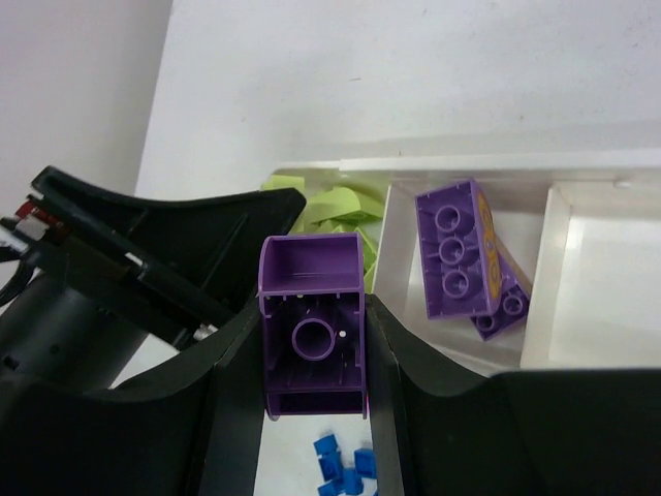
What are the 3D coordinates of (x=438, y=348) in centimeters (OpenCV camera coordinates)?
(6.4, 5.9, 24.6)

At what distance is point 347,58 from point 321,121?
0.05 m

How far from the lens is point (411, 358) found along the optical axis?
0.287 ft

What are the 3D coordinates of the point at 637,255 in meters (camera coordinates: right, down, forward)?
(0.139, 0.002, 0.183)

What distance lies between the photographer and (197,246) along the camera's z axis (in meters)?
0.19

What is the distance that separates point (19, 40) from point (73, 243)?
1.786 ft

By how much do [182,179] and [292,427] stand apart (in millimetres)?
325

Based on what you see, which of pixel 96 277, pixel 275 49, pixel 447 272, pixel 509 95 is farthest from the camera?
pixel 275 49

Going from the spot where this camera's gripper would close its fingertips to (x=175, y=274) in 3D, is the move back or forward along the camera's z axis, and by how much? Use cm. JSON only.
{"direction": "forward", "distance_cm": 2.6}

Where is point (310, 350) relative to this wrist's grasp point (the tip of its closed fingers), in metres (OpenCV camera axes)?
(-0.002, 0.012, -0.021)

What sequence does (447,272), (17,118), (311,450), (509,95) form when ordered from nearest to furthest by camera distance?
(447,272) < (509,95) < (311,450) < (17,118)

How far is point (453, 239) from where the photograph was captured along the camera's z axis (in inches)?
7.67

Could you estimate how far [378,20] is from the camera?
12.29 inches

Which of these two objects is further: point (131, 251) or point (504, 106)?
point (504, 106)

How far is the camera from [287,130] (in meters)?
0.37

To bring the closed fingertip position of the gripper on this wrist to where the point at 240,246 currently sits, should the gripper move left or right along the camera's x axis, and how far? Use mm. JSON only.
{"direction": "left", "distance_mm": 41}

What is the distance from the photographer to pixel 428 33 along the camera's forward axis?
27.9cm

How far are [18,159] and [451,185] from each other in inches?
23.90

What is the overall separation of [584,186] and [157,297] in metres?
0.19

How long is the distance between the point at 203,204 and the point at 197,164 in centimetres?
31.1

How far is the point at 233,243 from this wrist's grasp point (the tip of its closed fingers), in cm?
7.0

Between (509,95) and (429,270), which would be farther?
(509,95)

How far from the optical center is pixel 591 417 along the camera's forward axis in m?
0.03

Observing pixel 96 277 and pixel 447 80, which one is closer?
pixel 96 277

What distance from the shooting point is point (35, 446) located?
35 millimetres

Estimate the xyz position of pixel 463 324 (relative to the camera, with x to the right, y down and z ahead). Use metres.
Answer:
(0.075, 0.043, 0.234)

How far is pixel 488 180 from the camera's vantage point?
0.622 ft
